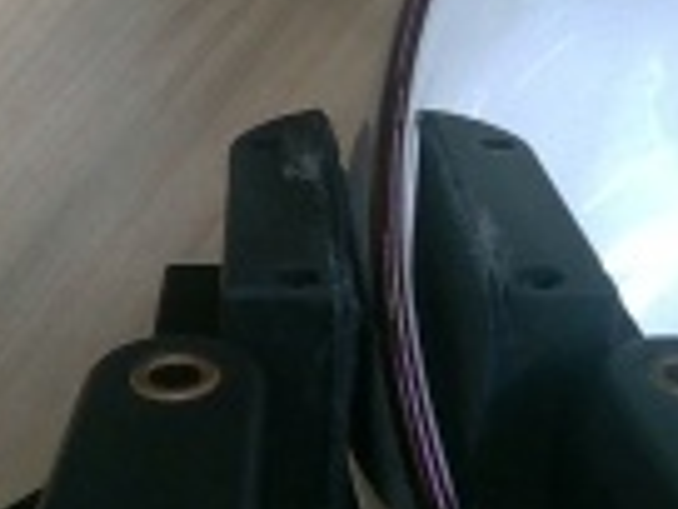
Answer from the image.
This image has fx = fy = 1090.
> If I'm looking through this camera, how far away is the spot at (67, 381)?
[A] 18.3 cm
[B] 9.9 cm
[A] 18.3 cm
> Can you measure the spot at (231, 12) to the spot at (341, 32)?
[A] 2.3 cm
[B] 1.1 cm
[A] 2.3 cm
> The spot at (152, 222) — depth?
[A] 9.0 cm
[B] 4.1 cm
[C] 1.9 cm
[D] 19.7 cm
[D] 19.7 cm
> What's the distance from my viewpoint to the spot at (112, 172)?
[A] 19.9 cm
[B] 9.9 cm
[A] 19.9 cm
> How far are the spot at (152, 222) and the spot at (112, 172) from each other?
1.2 cm
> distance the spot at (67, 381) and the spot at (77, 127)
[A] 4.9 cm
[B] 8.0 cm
[A] 4.9 cm
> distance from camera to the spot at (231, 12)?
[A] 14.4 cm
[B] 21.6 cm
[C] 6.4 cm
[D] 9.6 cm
[B] 21.6 cm
